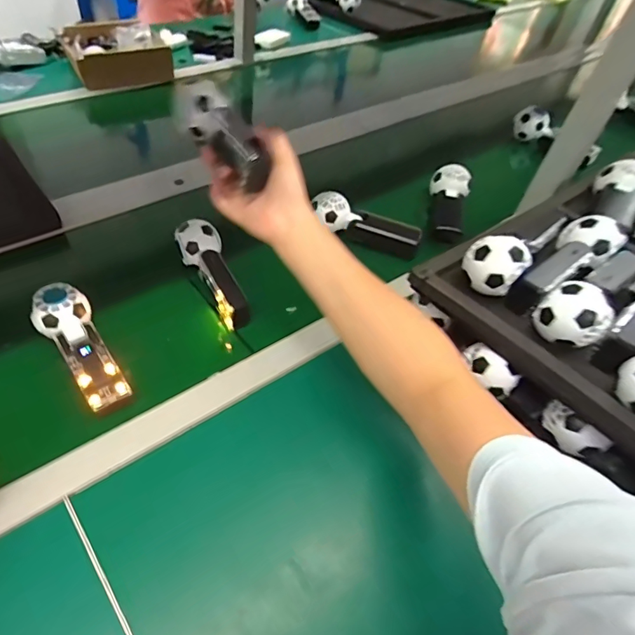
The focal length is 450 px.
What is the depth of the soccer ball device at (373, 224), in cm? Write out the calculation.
Opposite edges: (311, 201), (418, 249)
Physical size ≈ 17.3 cm
Apparent size = √((418 − 311)² + (249 − 201)²) = 117 px
Distance = focal length × physical size / apparent size = 450 × 17.3 / 117 = 66.5 cm
